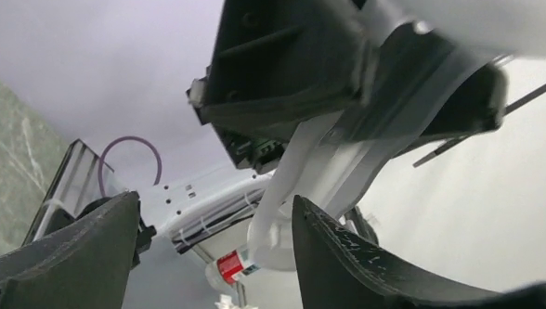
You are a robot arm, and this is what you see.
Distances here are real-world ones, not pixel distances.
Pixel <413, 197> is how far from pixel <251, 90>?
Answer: 1.14 meters.
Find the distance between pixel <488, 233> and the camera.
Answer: 1.36 meters.
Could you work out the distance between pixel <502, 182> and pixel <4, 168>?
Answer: 1.27 meters.
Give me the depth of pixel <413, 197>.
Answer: 1.20 meters.
